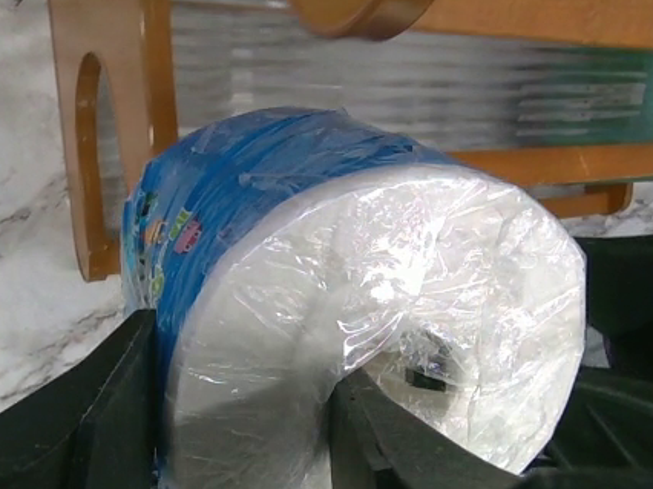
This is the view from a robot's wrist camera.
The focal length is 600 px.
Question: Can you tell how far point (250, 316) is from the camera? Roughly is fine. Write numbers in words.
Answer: one hundred fifteen millimetres

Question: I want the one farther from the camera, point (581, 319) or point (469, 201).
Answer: point (581, 319)

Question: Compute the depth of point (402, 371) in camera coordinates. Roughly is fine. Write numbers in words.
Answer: one hundred thirty-five millimetres

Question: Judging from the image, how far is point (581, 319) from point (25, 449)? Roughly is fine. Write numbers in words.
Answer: one hundred thirty-two millimetres

